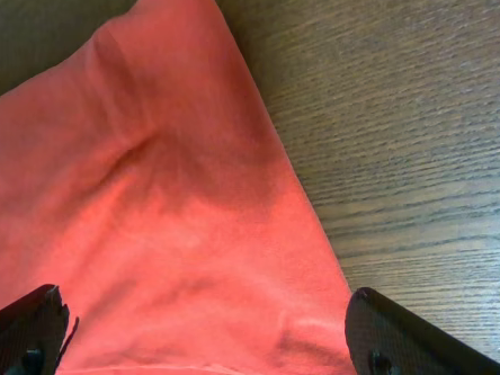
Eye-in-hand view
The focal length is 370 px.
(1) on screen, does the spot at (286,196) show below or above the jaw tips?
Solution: Above.
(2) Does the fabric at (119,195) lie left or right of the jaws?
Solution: Left.
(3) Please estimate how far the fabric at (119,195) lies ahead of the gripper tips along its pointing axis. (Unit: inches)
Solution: 3.9 in.
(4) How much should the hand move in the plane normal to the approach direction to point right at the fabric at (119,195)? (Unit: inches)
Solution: 1.8 in left, 0.9 in down.
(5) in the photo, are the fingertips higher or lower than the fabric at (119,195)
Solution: Lower.
